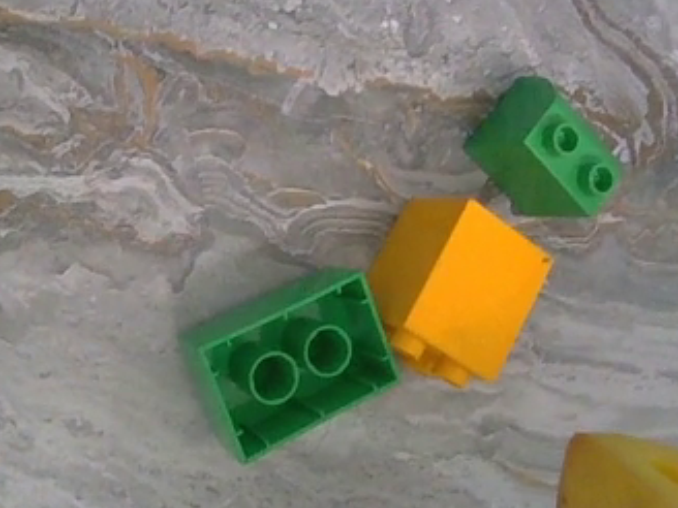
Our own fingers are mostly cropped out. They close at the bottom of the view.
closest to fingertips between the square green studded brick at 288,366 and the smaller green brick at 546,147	The square green studded brick
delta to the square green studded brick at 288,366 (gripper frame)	0.5 inches right, 2.3 inches down and 3.8 inches forward
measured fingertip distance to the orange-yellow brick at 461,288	5.1 inches
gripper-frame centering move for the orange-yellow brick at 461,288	2.3 inches right and 1.7 inches down
